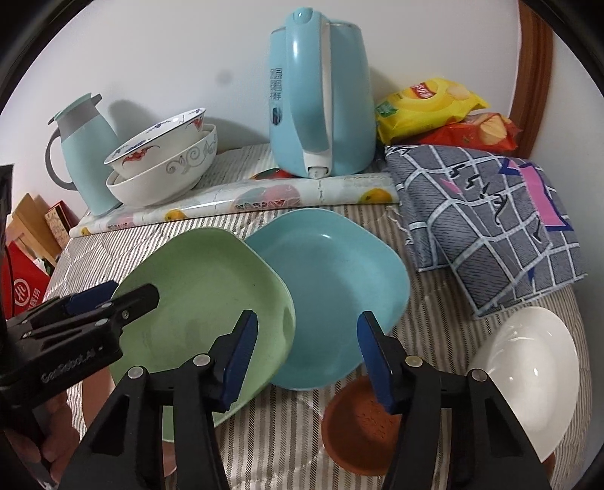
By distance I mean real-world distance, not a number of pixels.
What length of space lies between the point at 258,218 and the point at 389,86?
31.6 centimetres

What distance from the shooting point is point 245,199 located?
0.249 metres

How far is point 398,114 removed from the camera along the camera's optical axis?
10.05 inches

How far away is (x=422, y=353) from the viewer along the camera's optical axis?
0.157m

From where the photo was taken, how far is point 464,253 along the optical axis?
5.80 inches

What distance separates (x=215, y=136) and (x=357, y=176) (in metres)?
0.214

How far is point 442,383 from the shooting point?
0.211 feet

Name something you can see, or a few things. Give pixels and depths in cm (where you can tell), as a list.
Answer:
- folded checked cloth [490, 218]: 17.9 cm
- blue plate [332, 286]: 19.6 cm
- green plate [196, 301]: 16.4 cm
- white bowl [529, 372]
- small brown bowl [355, 426]: 12.5 cm
- blue kettle [321, 98]: 15.7 cm

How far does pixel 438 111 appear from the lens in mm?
233

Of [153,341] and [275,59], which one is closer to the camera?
[153,341]

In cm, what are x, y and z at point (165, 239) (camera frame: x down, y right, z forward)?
(-2.2, -18.4, 26.1)

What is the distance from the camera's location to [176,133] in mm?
227

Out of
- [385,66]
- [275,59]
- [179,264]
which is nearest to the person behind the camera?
[179,264]

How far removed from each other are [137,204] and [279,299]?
0.891 ft

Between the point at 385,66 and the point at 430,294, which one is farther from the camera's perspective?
the point at 385,66

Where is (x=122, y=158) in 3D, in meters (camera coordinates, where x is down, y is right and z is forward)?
(-0.124, -0.233, 0.204)

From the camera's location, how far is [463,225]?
5.95 inches

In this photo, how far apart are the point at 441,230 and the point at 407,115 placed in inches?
7.56
